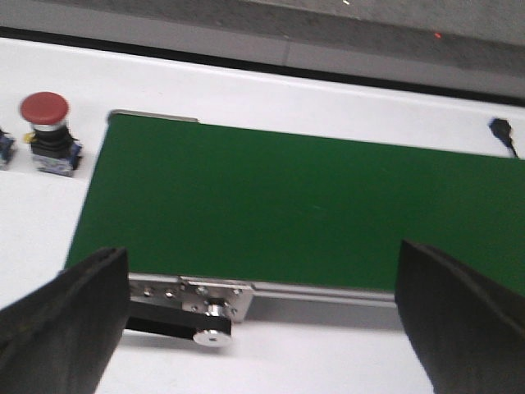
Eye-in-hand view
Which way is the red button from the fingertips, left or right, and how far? 18.3cm to the left
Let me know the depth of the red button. about 34.8cm
